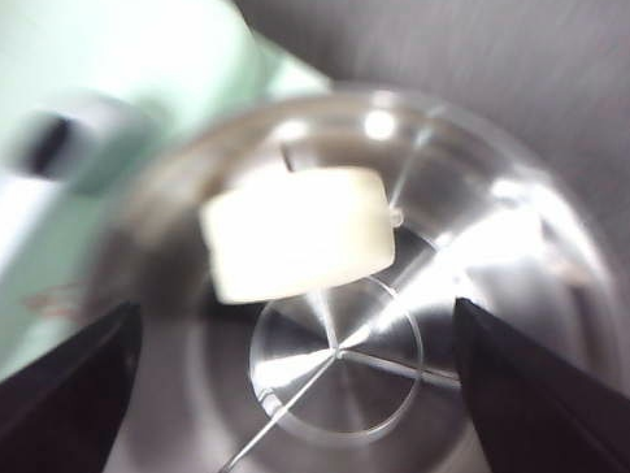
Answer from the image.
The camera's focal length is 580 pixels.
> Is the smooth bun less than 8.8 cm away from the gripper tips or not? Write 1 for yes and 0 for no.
1
